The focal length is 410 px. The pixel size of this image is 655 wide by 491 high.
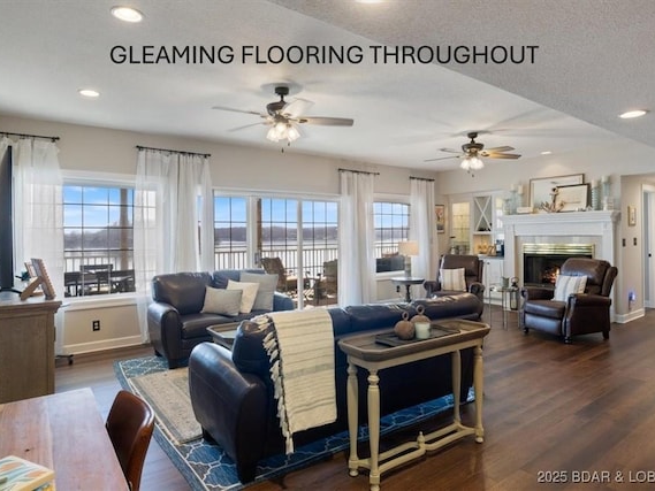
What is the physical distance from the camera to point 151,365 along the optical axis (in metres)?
4.41

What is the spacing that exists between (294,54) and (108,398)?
10.4ft

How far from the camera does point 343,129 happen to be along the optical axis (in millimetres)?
5107

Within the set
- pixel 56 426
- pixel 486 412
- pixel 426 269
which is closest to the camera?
pixel 56 426

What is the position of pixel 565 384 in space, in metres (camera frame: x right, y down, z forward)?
(2.16, 1.26, 3.68)

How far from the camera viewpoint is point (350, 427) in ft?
7.81

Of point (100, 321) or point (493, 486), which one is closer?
point (493, 486)

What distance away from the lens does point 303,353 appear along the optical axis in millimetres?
2307

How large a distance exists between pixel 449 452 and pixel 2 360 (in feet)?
9.20

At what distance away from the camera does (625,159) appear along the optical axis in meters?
5.99

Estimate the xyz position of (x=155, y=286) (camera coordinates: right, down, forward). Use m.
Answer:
(-1.96, 0.47, 4.70)

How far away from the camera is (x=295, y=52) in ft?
9.55

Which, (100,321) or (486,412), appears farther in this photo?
(100,321)

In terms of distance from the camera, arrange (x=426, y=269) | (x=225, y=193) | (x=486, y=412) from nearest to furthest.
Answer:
1. (x=486, y=412)
2. (x=225, y=193)
3. (x=426, y=269)

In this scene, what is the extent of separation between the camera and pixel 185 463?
2469 millimetres

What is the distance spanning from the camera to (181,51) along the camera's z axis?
289cm

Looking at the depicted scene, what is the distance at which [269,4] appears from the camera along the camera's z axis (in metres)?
2.26

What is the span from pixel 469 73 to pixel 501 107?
7.37 feet

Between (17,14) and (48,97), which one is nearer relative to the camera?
(17,14)

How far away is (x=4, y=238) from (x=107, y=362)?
83.1 inches

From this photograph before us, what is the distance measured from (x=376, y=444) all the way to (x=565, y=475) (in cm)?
110

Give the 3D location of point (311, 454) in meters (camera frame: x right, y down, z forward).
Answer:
(-0.10, 1.30, 2.54)

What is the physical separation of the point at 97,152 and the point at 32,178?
0.75 meters
